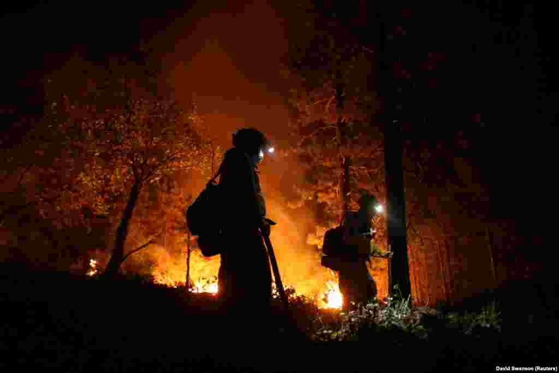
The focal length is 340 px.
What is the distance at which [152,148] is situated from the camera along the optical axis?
17797 millimetres

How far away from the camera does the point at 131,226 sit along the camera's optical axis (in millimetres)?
27891

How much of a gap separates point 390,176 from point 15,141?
16.1m

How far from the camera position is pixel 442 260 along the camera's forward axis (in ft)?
43.3

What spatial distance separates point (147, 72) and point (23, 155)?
293 inches

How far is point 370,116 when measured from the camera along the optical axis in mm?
13781

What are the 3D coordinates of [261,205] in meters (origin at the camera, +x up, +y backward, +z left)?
(-0.19, -3.42, 0.18)

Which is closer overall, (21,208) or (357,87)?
(357,87)

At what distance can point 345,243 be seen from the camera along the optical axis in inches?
213

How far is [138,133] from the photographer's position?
1747 cm

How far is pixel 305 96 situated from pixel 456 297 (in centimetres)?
987

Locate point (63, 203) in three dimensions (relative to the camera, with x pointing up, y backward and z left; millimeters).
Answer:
(-832, -16719, 10644)

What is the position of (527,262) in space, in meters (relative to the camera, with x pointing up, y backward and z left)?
(-2.17, -9.70, -7.07)

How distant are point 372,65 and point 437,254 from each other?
7.71 m

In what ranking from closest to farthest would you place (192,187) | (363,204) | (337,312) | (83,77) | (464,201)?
(363,204) < (337,312) < (464,201) < (83,77) < (192,187)

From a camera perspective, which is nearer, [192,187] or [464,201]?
[464,201]

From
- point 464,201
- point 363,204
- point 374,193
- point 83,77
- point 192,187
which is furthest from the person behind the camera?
point 192,187

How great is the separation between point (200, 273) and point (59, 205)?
13.6 m

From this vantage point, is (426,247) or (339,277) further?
(426,247)

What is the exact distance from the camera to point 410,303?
19.8 ft

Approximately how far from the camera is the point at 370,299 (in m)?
5.36

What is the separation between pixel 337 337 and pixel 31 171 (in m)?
17.5

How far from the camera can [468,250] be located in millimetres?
11992
